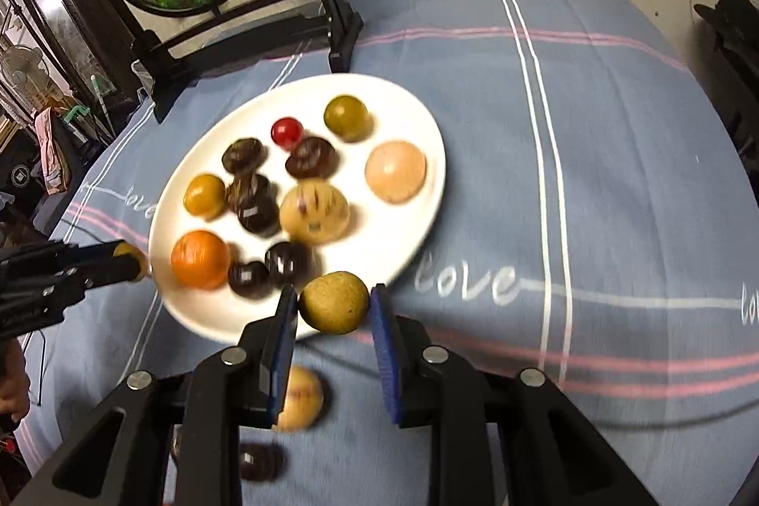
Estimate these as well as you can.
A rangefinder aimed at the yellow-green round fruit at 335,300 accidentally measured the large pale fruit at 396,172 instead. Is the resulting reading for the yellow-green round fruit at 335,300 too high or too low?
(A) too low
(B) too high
(B)

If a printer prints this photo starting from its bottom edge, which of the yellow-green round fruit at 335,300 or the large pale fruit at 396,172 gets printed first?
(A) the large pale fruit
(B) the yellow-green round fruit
(B)

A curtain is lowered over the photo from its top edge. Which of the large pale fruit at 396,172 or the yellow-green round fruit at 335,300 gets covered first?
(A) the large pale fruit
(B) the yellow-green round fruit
(A)

